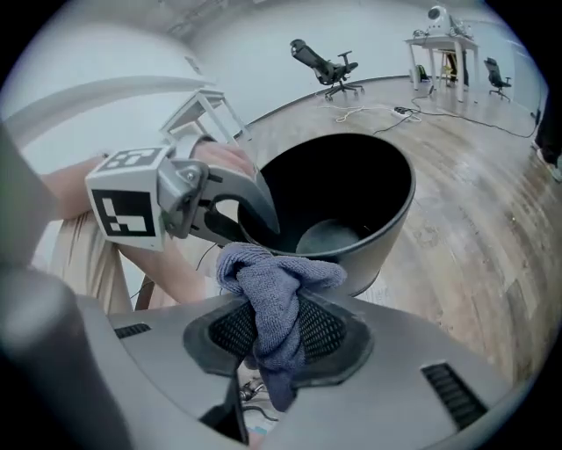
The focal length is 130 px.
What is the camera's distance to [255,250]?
0.09 metres

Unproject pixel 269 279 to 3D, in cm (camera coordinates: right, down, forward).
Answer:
(-0.6, 3.5, 8.0)

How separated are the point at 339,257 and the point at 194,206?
153 millimetres

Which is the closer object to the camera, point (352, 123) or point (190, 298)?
point (190, 298)

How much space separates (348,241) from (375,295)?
14.7 centimetres

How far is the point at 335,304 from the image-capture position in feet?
0.23

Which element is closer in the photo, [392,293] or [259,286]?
[259,286]

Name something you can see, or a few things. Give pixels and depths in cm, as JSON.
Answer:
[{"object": "bunched blue-grey terry cloth", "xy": [272, 282], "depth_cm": 7.9}]

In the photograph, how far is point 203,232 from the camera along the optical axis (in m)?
0.15

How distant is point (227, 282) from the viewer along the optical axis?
84 mm

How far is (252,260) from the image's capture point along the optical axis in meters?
0.09

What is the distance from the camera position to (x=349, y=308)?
0.201 feet

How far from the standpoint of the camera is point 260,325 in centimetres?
7.6

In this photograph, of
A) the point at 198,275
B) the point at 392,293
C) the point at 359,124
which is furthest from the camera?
the point at 359,124

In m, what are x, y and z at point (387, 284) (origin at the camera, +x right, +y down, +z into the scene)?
(0.242, 0.136, 0.229)

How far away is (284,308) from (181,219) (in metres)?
0.14

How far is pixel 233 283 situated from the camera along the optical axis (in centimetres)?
8.5

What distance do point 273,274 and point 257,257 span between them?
1.7cm
